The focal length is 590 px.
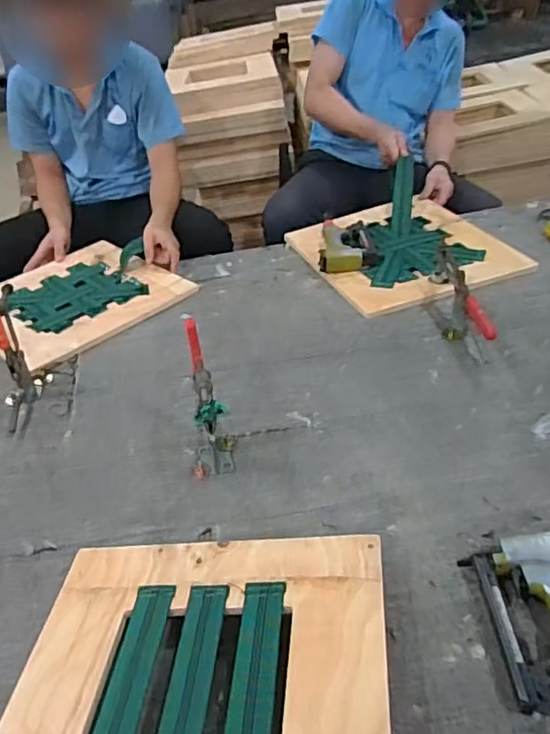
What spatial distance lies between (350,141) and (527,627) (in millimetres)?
1429

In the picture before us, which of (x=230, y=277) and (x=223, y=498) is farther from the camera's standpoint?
(x=230, y=277)

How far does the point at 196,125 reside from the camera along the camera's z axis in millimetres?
2156

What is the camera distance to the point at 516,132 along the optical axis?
2.302 meters

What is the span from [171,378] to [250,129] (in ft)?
4.479

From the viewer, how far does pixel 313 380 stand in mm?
1062

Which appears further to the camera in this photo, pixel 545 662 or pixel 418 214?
pixel 418 214

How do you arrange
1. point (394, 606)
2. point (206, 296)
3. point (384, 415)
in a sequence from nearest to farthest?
point (394, 606) → point (384, 415) → point (206, 296)

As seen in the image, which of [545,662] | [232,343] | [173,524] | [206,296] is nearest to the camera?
[545,662]

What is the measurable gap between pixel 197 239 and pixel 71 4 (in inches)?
25.94

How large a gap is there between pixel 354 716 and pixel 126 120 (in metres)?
1.511

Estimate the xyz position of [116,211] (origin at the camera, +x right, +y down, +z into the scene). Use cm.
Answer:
(-46.4, -44.5, 168.0)

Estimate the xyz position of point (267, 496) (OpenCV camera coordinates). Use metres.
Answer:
(-0.015, 0.185, 0.834)

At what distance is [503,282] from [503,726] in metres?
0.908

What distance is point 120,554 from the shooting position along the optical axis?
758 millimetres

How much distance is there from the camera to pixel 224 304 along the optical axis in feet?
4.255

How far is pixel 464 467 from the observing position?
0.878 m

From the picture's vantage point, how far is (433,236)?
4.717 feet

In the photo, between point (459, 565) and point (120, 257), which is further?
point (120, 257)

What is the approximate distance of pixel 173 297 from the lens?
1.332m

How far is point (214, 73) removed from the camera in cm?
231.7

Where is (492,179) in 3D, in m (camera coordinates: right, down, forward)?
(0.825, -0.723, 2.382)

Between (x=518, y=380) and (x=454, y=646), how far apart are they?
0.508 meters
